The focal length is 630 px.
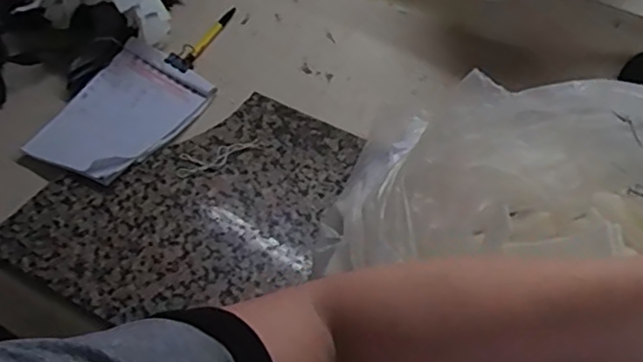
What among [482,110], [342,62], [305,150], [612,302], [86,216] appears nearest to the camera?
[612,302]

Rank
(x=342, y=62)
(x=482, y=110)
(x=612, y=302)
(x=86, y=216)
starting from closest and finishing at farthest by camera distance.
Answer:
(x=612, y=302)
(x=482, y=110)
(x=86, y=216)
(x=342, y=62)

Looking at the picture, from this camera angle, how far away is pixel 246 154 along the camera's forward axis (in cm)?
71.5

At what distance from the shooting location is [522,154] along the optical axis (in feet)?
1.778

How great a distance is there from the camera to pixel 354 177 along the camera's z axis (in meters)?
0.674

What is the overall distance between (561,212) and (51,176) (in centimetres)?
52.1

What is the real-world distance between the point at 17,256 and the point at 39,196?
0.230 feet

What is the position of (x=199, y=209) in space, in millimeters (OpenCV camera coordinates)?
(-128, 30, 661)

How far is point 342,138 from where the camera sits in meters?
0.744

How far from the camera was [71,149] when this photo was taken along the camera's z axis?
2.240 ft

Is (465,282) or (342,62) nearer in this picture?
(465,282)

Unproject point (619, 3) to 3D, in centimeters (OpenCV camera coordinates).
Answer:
(38.5, -23.0, 81.2)

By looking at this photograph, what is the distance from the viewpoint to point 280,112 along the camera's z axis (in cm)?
76.1

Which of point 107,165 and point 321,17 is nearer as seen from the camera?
point 107,165

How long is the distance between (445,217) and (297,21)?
463mm

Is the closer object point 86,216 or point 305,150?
point 86,216

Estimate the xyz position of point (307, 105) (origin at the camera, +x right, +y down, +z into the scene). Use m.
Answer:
(-0.018, -0.096, 0.800)

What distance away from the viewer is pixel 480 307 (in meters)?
0.317

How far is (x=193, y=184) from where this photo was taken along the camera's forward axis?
680 millimetres

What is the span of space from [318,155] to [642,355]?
18.45 inches

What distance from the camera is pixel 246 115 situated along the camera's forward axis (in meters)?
0.755

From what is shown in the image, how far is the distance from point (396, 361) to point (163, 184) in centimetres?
41.9

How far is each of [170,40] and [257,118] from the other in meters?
0.185
